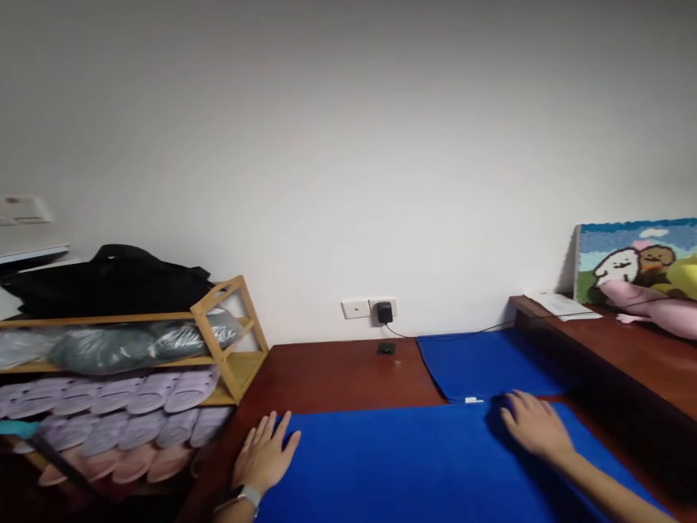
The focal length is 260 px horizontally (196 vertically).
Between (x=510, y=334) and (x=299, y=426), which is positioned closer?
(x=299, y=426)

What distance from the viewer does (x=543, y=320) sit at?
680mm

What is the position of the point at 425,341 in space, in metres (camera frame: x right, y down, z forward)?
(0.252, 0.348, 0.826)

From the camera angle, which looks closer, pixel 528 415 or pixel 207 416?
pixel 528 415

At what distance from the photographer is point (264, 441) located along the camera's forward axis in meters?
0.52

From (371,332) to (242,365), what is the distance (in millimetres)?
417

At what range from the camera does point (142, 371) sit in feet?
2.59

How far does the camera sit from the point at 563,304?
72.2cm

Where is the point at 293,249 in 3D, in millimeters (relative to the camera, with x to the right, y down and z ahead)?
(-202, -60, 966)

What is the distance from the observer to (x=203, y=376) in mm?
744

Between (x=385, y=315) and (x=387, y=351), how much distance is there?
6.57 inches

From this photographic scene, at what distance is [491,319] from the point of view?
0.85 m

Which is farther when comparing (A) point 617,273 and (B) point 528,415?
(A) point 617,273

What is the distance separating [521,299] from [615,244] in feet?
1.04

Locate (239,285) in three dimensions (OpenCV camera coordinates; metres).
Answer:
(-0.304, 0.091, 0.739)

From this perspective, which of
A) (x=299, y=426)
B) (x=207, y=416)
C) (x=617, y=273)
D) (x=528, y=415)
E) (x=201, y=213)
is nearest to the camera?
(x=528, y=415)

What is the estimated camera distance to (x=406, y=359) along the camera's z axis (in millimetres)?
761

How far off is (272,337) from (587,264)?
103.6 cm

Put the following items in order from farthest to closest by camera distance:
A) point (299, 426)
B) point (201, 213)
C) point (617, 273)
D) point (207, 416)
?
point (201, 213), point (207, 416), point (617, 273), point (299, 426)

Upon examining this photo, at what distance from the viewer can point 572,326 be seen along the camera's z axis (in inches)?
25.54

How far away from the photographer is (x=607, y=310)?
0.67m

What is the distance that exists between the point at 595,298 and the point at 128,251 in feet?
4.13

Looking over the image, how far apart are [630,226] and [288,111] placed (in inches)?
52.81
